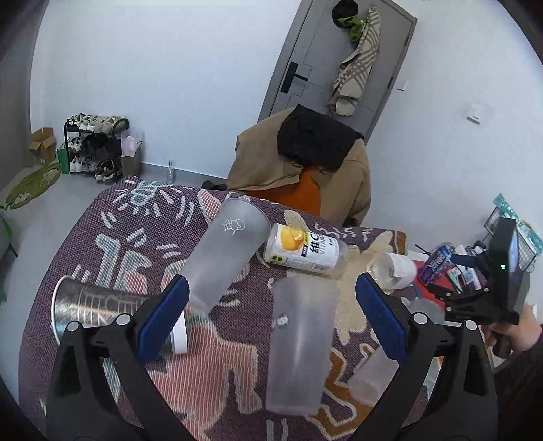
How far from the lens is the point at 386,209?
126.1 centimetres

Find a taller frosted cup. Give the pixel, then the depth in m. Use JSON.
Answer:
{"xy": [227, 251], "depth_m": 0.253}

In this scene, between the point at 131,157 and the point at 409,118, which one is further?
the point at 131,157

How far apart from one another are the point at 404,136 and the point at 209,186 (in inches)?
60.41

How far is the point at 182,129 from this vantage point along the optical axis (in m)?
1.397

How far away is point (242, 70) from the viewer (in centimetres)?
116.7

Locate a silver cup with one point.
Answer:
[98,309]

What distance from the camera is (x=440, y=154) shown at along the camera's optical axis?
831 mm

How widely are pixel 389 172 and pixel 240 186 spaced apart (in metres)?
1.034

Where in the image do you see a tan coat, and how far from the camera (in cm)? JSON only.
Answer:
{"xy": [260, 152], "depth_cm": 85.0}

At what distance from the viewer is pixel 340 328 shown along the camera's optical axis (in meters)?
0.270

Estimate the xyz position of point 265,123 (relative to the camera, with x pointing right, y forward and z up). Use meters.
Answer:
(-0.027, 0.826, 0.400)

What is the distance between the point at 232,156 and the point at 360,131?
1066mm

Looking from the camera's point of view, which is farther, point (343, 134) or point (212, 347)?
point (343, 134)

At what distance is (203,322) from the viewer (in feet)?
0.731

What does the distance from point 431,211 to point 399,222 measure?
0.252m

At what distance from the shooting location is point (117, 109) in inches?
45.93

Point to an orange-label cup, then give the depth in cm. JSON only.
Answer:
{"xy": [302, 249], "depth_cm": 30.2}

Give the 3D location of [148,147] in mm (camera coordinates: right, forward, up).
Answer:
(-1013, 1441, 578)

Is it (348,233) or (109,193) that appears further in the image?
(348,233)

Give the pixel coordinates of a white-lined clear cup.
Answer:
[395, 268]

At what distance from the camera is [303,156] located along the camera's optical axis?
2.637ft
